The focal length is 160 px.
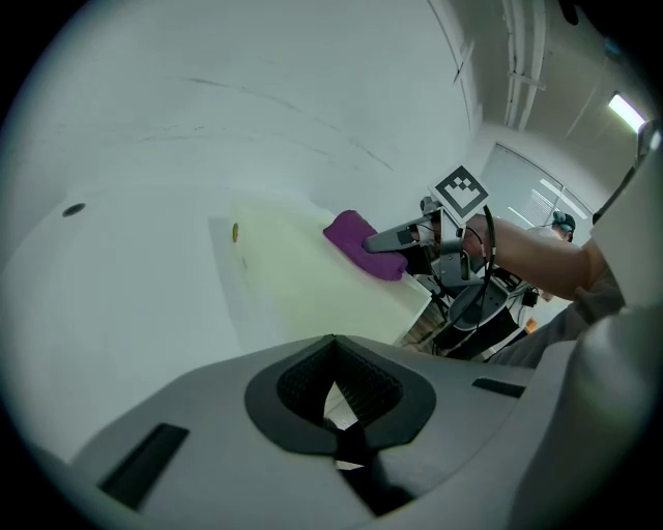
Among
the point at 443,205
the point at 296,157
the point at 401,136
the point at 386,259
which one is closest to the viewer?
the point at 443,205

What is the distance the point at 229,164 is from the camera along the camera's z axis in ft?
1.292

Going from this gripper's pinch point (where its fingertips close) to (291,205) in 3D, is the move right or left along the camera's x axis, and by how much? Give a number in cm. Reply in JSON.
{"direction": "left", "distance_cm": 15.1}

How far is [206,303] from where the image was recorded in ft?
0.546

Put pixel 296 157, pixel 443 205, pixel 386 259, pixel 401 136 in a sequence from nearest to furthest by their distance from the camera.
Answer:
pixel 443 205, pixel 386 259, pixel 296 157, pixel 401 136

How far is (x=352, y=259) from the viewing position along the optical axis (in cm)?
26.0

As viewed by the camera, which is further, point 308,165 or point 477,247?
point 308,165

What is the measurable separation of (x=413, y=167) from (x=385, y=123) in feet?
1.773

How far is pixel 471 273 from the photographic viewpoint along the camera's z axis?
0.592ft

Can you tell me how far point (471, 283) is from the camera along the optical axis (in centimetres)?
17.4

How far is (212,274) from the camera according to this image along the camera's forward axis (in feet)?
0.658

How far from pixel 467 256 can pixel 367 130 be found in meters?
0.765

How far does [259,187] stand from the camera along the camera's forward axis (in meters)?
0.510

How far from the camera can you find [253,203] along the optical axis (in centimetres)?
41.5

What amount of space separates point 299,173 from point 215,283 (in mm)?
546

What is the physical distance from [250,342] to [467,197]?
31.5cm

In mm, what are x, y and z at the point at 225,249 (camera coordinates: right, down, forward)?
(-190, -24, 245)

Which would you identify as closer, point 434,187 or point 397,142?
point 434,187

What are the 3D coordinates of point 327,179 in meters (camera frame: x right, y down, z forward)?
(-0.021, -0.390, 0.673)

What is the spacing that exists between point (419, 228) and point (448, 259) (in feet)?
0.192

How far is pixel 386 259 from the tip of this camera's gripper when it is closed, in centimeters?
16.1

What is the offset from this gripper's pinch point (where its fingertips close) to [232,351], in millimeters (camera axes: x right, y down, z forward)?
(-119, 45, 34)

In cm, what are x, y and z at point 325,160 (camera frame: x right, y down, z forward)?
(-2.8, -44.3, 60.3)

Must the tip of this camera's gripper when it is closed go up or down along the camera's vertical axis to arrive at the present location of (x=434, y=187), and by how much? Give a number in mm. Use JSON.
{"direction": "up", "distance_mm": 149}

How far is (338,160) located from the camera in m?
0.639

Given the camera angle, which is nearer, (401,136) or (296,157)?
(296,157)

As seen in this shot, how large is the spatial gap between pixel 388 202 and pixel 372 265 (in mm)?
1065
